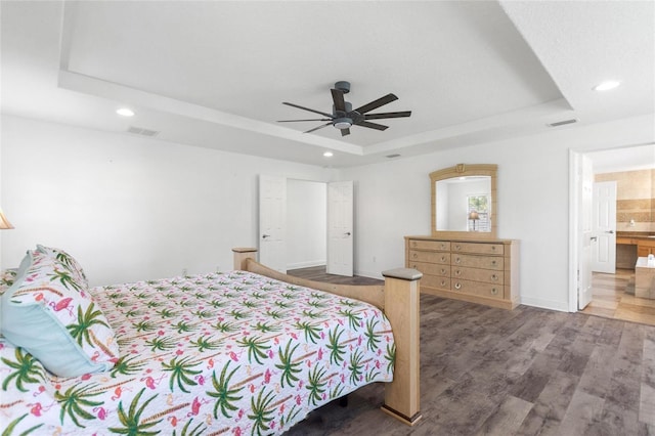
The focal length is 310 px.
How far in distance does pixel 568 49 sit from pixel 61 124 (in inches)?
209

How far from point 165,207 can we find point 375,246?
3963 millimetres

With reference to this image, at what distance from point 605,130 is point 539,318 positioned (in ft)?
8.02

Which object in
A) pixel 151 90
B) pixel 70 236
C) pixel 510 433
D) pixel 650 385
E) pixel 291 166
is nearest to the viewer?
pixel 510 433

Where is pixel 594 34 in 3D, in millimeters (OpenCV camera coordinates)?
(1695, -1168, 1973)

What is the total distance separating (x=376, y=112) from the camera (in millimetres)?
3949

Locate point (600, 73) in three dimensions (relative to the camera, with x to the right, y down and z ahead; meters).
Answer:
(2.20, -1.17, 2.51)

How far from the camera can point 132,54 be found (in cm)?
254

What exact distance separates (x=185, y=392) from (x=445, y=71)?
10.1ft

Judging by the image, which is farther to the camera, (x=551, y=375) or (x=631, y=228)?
(x=631, y=228)

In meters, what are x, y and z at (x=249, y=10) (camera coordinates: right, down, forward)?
(-0.51, -1.35, 2.03)

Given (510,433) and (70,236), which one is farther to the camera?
(70,236)

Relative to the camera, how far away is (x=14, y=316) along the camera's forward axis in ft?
3.60

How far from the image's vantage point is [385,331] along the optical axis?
76.0 inches

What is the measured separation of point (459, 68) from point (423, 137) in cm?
202

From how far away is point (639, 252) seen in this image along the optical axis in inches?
263

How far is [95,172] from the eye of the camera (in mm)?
4145

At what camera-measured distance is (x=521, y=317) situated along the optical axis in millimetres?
3861

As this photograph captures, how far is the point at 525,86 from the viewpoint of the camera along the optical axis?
3.14 meters

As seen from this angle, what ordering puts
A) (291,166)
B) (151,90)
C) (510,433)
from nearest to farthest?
(510,433), (151,90), (291,166)

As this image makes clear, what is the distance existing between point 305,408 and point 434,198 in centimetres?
446

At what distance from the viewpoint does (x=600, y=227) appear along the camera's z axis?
22.2 feet

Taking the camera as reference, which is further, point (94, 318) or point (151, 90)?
point (151, 90)
